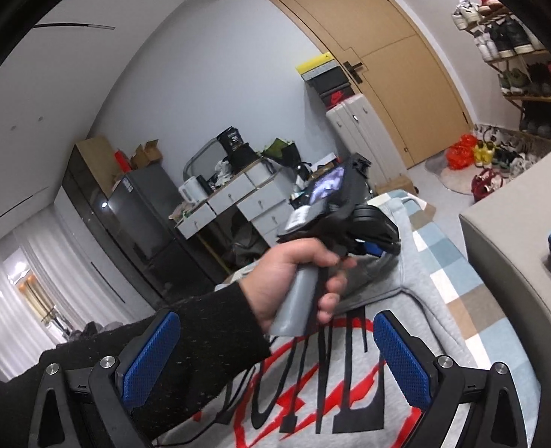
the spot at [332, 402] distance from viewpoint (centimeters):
20.0
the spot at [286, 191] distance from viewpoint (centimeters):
162.9
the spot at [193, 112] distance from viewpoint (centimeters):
186.4
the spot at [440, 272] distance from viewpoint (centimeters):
26.1
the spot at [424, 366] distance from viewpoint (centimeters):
5.7
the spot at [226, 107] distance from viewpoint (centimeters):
179.8
